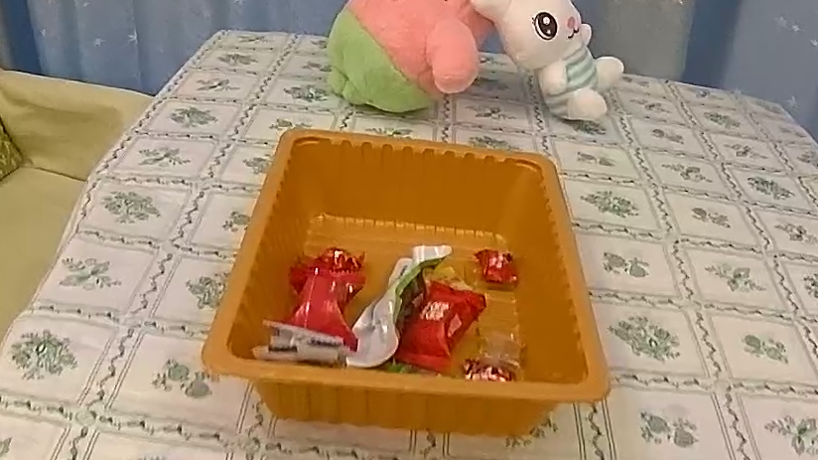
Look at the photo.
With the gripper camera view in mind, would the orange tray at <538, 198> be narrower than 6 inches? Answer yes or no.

no

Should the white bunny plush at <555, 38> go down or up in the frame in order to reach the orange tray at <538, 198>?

down

